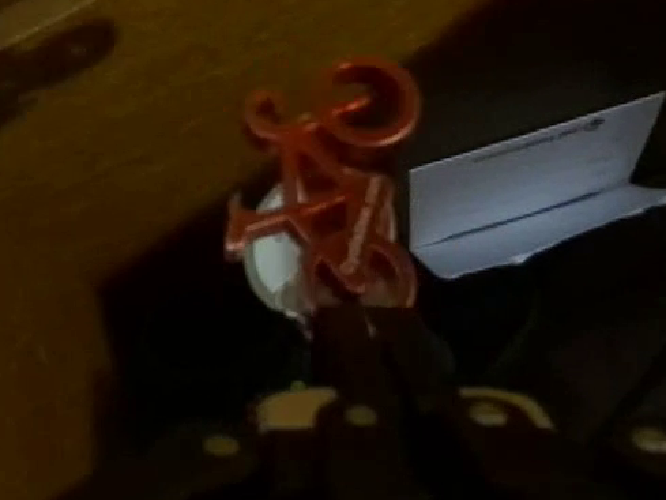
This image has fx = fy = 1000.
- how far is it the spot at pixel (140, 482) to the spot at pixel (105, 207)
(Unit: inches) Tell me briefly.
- 8.8 inches or so.
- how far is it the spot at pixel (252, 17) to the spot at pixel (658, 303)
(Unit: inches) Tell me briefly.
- 11.7 inches or so.
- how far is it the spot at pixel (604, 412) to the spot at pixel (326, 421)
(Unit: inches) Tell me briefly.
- 15.1 inches or so.
